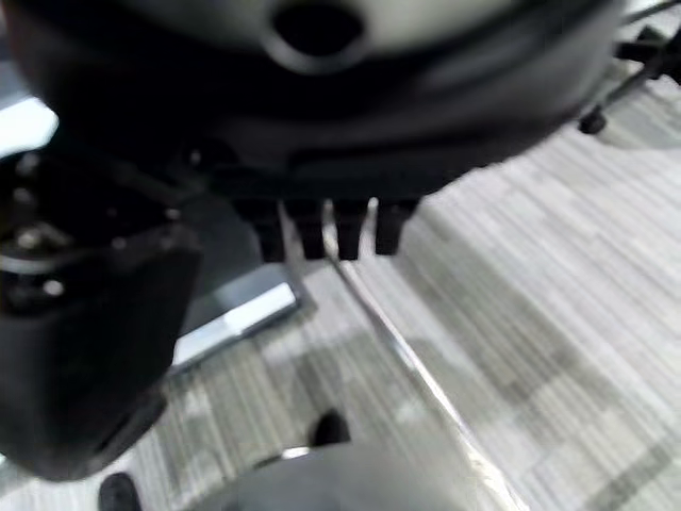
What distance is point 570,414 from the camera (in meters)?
0.54

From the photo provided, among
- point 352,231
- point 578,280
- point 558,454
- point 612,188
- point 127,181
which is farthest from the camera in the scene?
point 612,188

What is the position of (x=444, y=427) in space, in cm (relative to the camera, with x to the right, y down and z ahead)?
(16.6, 26.8, 53.6)

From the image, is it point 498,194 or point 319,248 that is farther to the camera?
point 498,194

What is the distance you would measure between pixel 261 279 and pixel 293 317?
0.383ft

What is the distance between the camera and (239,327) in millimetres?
532

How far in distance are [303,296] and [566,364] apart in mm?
496

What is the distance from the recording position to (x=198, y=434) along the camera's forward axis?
21.80 inches

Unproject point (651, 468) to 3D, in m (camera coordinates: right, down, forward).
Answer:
(0.471, 0.313, 0.488)

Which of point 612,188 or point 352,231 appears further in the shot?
point 612,188

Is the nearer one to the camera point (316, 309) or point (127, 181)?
point (127, 181)

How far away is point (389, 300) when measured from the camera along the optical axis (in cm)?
66.5

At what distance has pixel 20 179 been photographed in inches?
2.12

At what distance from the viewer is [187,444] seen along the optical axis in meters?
0.55

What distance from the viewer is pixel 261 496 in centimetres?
18.4

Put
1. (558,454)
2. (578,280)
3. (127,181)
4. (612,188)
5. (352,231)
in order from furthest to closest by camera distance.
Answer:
(612,188)
(578,280)
(558,454)
(352,231)
(127,181)

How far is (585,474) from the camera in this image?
495 millimetres

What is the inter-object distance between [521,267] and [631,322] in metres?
0.20

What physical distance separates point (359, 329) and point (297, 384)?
0.500 feet

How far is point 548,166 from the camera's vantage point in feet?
2.57

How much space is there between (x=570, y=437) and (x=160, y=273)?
2.178 feet

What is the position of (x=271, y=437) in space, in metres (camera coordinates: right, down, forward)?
(-0.122, 0.290, 0.545)

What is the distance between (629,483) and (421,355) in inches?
13.77
